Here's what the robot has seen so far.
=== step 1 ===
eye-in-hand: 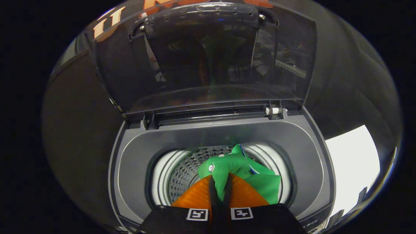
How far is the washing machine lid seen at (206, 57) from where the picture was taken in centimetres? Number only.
15.8

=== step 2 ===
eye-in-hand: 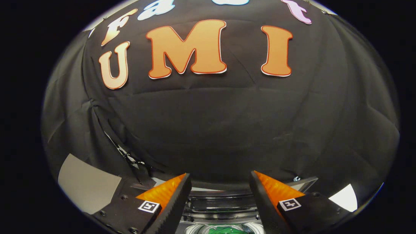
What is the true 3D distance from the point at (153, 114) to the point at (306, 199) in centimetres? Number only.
76.8

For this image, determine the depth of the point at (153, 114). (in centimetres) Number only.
70.0

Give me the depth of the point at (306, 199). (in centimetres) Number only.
5.0

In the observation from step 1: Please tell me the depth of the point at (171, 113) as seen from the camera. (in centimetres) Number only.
22.4

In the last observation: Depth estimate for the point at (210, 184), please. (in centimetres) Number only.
98.1

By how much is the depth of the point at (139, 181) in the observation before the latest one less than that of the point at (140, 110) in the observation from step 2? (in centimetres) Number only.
52.1

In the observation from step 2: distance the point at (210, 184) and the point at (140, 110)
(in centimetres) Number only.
90.8

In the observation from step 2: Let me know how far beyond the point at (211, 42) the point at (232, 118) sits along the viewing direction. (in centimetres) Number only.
15.8

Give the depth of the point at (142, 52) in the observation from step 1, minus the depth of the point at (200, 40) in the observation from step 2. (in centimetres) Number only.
-34.1

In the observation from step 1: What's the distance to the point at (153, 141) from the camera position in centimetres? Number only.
22.3

